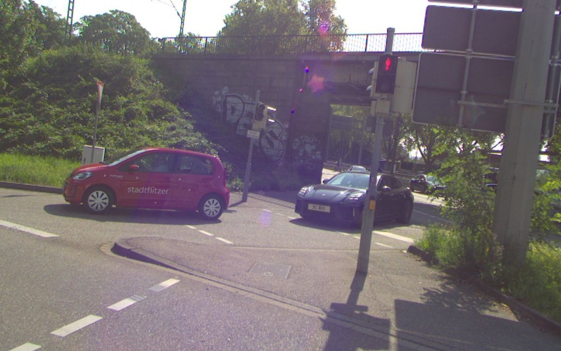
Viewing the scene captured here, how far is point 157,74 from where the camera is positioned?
27.0 meters

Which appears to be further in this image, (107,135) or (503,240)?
(107,135)

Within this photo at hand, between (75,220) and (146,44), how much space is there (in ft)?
201

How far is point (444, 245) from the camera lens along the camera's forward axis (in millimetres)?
9003

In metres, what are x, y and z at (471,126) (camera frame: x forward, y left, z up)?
(7.87, -3.14, 0.78)

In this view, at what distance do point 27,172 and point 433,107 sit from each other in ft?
34.8

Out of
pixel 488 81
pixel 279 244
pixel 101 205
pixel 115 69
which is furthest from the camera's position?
pixel 115 69

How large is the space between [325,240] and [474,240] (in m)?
3.30

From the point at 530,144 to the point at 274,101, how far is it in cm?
1832

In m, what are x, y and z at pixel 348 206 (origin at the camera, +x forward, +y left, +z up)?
(11.92, -1.69, -0.74)

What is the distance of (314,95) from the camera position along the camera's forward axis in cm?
2398

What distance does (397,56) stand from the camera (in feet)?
21.9

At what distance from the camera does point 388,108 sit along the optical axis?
22.8ft

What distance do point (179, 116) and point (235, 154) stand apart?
321cm

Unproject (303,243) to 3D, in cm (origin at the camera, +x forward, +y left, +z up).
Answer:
(921, -44, -125)

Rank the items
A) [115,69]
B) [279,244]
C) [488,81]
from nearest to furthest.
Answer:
1. [488,81]
2. [279,244]
3. [115,69]

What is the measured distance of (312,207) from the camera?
40.2 feet

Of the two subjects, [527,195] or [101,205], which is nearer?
[527,195]

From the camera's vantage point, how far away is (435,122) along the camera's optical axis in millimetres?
7816

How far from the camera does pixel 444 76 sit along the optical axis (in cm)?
791

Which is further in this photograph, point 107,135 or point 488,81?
point 107,135

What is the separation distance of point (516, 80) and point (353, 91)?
728 inches

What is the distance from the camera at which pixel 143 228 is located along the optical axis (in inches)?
344
